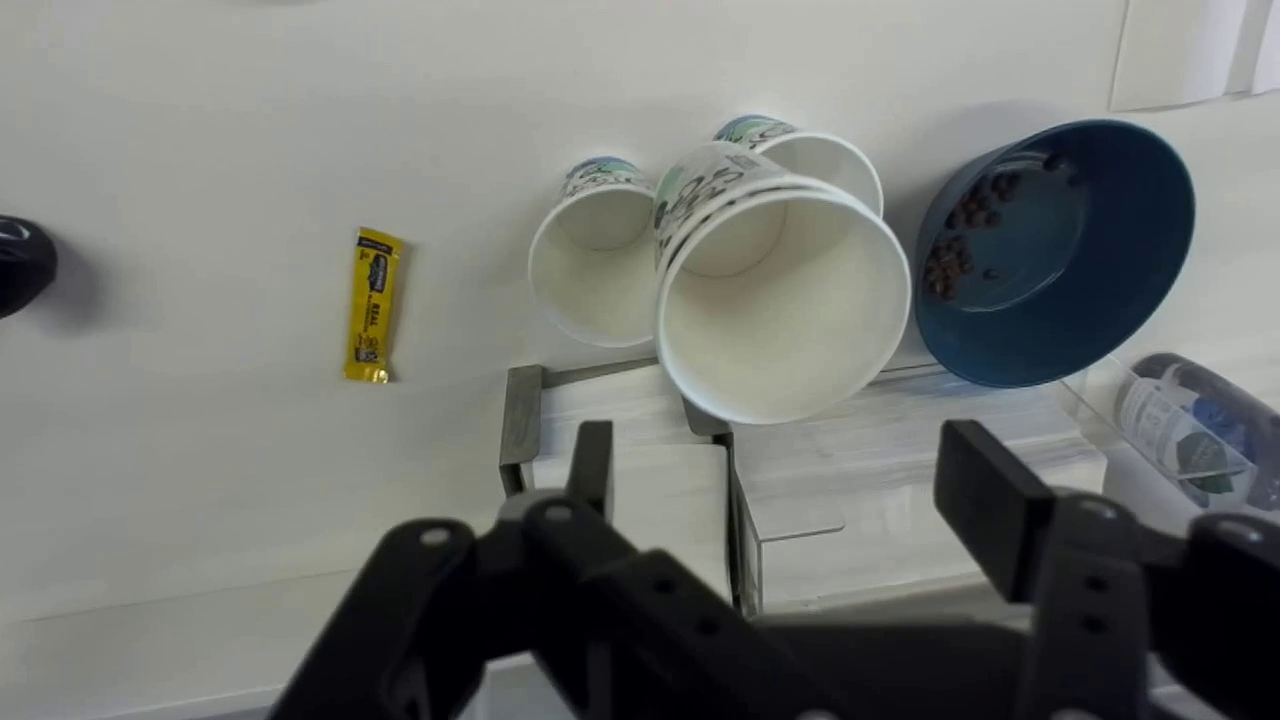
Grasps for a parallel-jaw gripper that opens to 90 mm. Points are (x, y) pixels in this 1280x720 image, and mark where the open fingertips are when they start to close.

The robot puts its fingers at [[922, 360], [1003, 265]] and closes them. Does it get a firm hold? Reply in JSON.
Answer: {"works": true}

